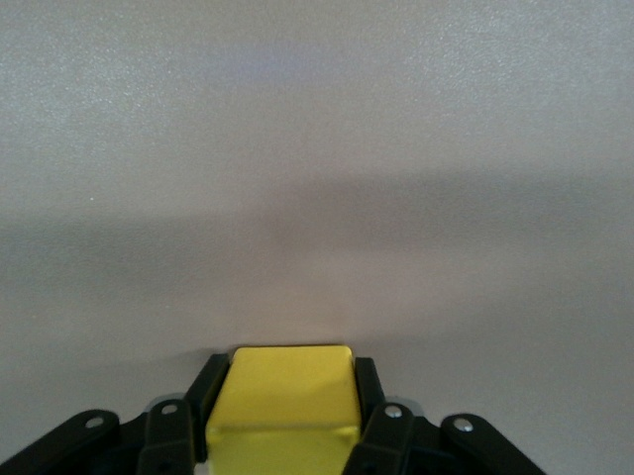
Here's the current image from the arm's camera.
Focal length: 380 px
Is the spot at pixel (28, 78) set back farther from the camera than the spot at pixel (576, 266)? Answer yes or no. No.
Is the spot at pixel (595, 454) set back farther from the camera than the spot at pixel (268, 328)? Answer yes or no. Yes.
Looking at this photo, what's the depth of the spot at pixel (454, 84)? 136 mm.
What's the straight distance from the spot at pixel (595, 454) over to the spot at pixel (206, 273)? 196 mm.
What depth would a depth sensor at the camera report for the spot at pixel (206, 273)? 147 mm.
